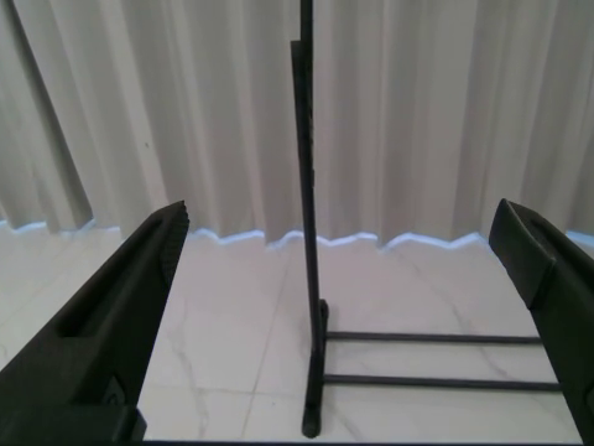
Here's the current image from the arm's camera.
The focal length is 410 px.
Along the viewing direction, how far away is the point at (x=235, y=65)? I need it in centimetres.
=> Estimated at 121.7 cm.
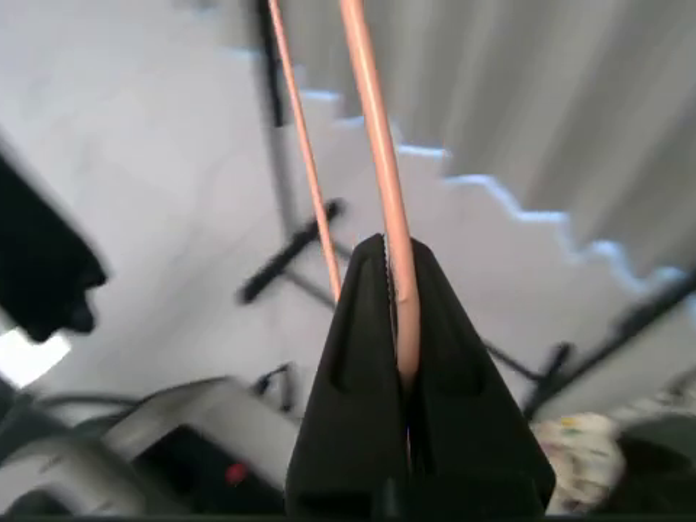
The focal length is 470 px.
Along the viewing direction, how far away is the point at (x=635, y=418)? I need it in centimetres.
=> Estimated at 65.0 cm.
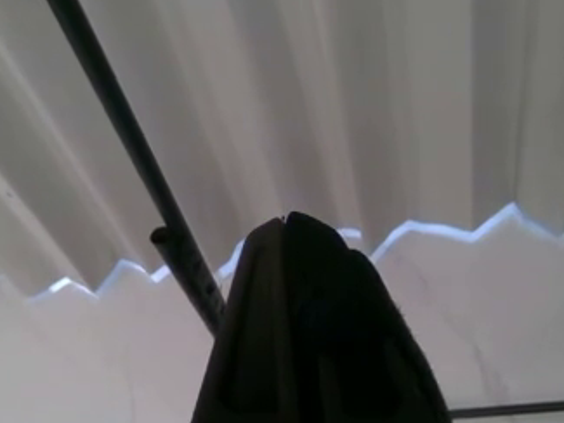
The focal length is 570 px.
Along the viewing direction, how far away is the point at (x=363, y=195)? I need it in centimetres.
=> Estimated at 128.9 cm.
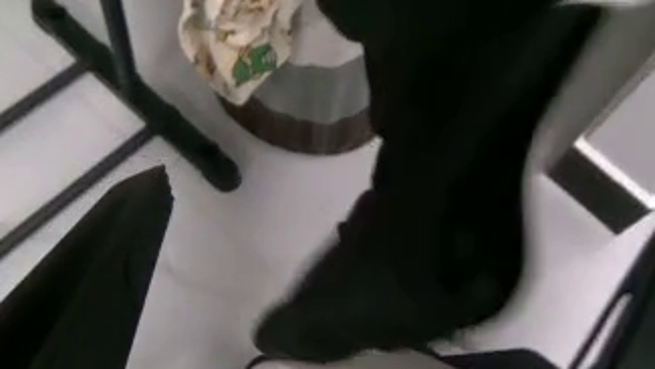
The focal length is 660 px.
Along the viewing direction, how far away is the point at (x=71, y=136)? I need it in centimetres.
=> Estimated at 91.6 cm.
